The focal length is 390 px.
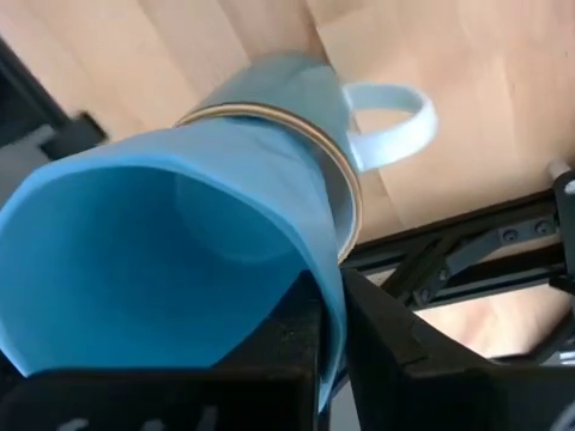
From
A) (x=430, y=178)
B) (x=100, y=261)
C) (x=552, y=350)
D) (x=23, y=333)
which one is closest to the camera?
(x=23, y=333)

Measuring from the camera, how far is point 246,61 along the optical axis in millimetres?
248

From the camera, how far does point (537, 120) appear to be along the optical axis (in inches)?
9.46

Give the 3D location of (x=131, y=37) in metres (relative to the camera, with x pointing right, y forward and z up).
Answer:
(-0.100, 0.251, 0.114)

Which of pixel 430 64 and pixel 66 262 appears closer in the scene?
pixel 66 262

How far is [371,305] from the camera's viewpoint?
0.081m

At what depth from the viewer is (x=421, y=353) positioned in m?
0.061

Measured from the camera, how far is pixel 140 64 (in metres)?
0.261

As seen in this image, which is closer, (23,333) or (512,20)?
(23,333)

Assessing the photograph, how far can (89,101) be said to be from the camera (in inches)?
11.17

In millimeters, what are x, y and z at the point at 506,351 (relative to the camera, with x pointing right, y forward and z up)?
(212, 367, -132)

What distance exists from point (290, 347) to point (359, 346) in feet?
0.085

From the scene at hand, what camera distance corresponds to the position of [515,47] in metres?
0.218

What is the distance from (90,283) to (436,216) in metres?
0.247

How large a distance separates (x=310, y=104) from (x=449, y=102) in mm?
125

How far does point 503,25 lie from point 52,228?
0.786 feet

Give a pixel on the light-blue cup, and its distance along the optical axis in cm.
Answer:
[175,287], 15.5 cm

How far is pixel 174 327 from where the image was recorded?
14.4 cm
